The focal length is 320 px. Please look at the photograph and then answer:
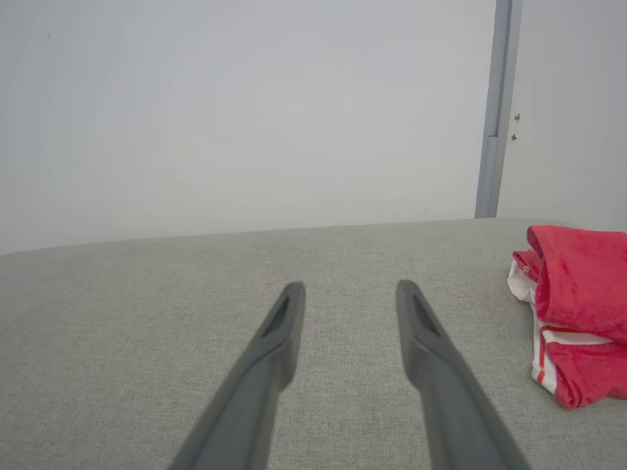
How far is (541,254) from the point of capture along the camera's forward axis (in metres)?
0.259

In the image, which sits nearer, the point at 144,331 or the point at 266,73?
the point at 144,331

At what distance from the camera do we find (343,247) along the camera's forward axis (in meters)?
0.414

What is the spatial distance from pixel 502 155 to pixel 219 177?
562 mm

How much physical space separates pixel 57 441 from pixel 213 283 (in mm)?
182

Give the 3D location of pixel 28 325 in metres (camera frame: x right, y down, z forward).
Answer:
(-0.306, 0.097, 0.359)

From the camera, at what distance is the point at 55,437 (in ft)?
0.783

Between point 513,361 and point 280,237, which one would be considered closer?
point 513,361

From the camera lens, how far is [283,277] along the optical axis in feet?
1.200

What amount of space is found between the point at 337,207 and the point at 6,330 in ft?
1.691

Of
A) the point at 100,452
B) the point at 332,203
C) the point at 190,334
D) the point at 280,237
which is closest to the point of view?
the point at 100,452

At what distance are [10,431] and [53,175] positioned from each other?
1.937 ft

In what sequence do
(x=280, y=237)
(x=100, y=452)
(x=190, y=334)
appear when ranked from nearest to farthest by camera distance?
(x=100, y=452)
(x=190, y=334)
(x=280, y=237)

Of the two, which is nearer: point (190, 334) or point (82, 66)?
point (190, 334)

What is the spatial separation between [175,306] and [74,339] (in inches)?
3.79

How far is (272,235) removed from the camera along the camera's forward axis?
480mm

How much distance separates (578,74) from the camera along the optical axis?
525 mm

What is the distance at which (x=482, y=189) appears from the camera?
623 mm

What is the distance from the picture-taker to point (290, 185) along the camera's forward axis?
655mm

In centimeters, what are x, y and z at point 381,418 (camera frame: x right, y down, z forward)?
(4.6, 12.3, 21.0)

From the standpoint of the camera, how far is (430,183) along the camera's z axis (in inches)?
24.62

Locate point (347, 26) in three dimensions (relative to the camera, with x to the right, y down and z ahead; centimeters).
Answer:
(5.5, -34.2, 51.3)

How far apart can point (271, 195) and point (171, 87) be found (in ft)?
0.852
